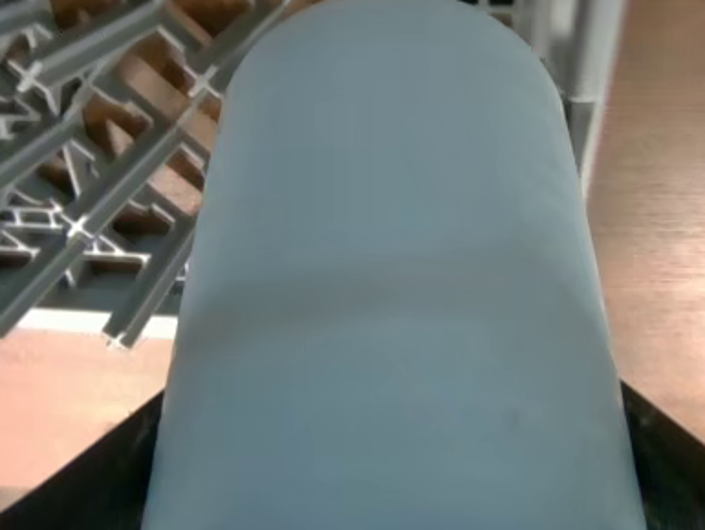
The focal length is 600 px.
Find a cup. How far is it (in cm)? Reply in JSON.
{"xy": [390, 239], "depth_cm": 7.2}
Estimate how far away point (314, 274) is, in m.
0.070
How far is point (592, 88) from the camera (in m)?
0.154
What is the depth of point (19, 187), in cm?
27.9
